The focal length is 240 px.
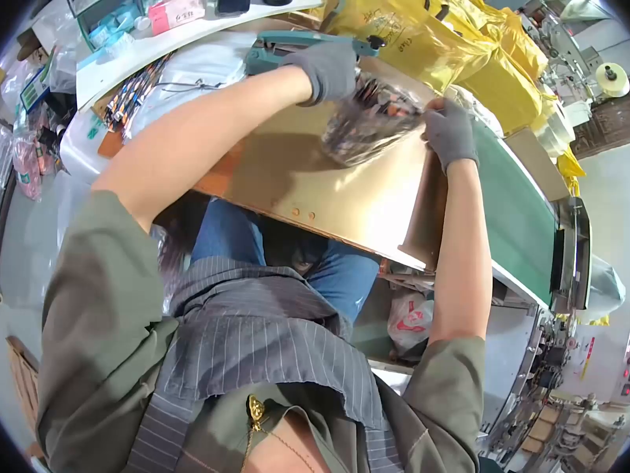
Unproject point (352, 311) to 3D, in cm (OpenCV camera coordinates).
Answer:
(8.5, 17.1, 52.5)

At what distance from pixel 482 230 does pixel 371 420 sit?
0.241 meters

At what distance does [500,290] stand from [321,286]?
0.616 metres

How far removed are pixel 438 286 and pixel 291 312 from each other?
232 mm

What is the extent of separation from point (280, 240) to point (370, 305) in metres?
0.565

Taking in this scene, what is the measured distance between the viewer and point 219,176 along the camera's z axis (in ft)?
1.503

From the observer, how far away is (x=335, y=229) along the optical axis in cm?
65.3

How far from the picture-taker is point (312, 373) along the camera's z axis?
155 mm

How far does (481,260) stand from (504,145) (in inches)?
24.25

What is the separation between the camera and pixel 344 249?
1.861 feet

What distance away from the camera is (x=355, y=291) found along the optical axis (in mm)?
537

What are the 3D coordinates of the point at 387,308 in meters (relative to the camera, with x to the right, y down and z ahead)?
(0.353, 0.353, 1.104)

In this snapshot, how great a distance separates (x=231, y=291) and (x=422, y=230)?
1.461 ft

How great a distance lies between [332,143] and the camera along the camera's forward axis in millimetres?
447

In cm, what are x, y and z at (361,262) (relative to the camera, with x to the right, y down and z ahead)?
(11.0, 6.2, 55.8)

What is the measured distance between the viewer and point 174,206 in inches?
34.64

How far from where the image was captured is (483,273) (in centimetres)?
23.3

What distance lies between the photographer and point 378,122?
309mm
